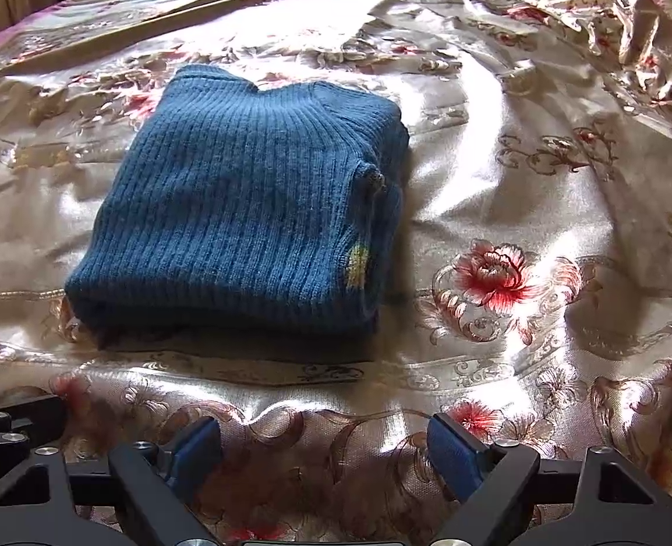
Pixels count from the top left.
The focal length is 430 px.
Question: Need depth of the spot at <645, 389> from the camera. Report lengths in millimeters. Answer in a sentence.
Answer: The camera sees the spot at <645, 389> at a depth of 147 millimeters.

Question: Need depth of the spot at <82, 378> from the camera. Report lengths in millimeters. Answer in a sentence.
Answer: The camera sees the spot at <82, 378> at a depth of 169 millimeters.

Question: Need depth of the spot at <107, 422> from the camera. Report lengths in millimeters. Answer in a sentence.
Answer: The camera sees the spot at <107, 422> at a depth of 159 millimeters.

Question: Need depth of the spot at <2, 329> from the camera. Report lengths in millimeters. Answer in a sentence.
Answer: The camera sees the spot at <2, 329> at a depth of 206 millimeters.

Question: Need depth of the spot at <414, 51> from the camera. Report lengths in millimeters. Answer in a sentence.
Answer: The camera sees the spot at <414, 51> at a depth of 455 millimeters.

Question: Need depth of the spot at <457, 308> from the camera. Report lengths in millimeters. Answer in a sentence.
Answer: The camera sees the spot at <457, 308> at a depth of 217 millimeters.

